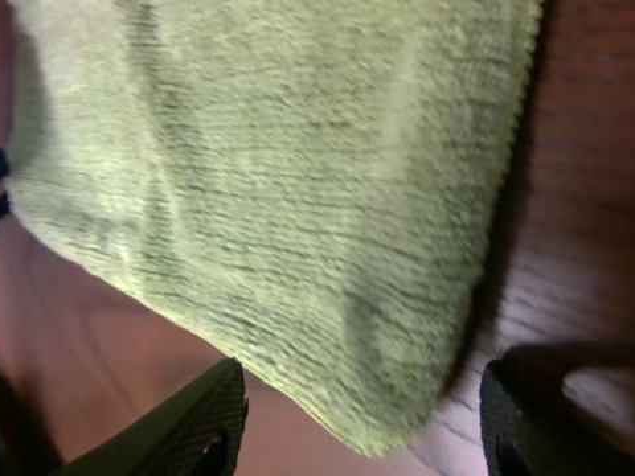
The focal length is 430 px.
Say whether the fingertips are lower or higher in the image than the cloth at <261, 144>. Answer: lower
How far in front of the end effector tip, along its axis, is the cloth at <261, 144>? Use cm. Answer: 5.5
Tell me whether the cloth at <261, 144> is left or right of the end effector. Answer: left
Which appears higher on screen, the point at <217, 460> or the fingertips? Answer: the fingertips
